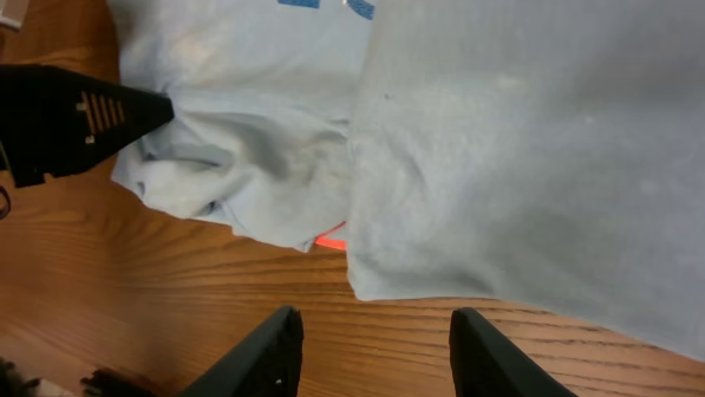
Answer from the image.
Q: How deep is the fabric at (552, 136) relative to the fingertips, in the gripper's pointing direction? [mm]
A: About 99 millimetres.
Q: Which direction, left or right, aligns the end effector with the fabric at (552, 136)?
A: Right for the fabric at (552, 136).
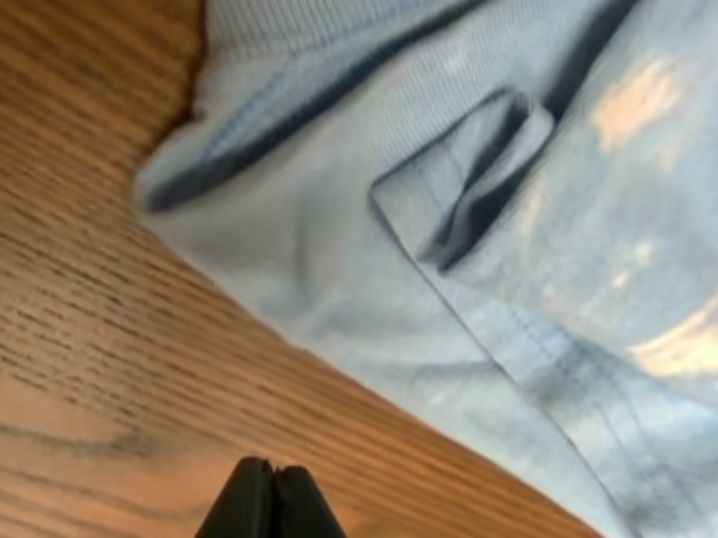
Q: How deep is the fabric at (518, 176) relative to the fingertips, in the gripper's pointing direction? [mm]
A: About 55 millimetres.
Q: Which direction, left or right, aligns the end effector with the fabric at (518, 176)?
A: Right for the fabric at (518, 176).
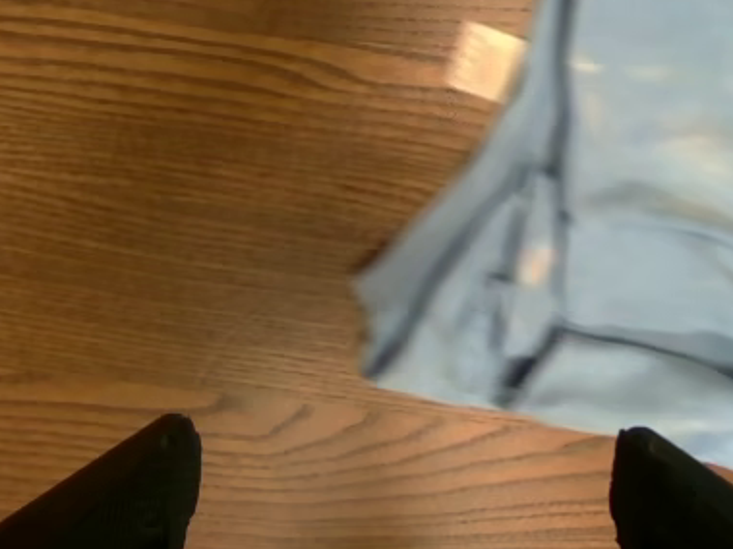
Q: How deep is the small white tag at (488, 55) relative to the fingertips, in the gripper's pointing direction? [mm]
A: About 181 millimetres.
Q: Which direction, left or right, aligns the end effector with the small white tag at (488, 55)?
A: Right for the small white tag at (488, 55).
